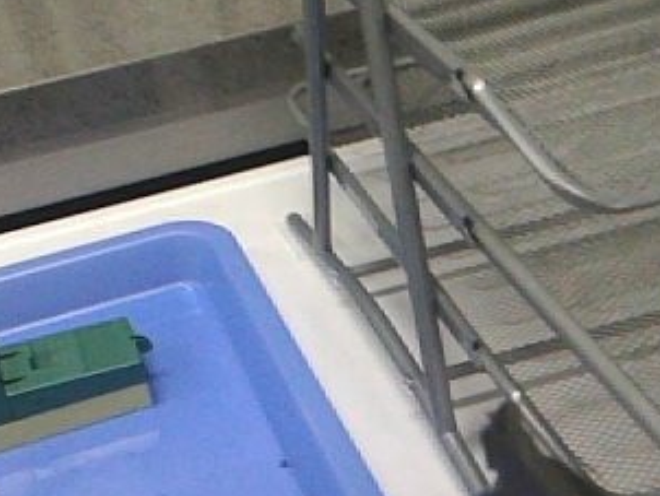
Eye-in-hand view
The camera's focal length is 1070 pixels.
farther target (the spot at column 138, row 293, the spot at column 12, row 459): the spot at column 138, row 293
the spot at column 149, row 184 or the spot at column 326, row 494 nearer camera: the spot at column 326, row 494
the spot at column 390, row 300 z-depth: 22.8 in
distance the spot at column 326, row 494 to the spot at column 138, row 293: 8.3 in
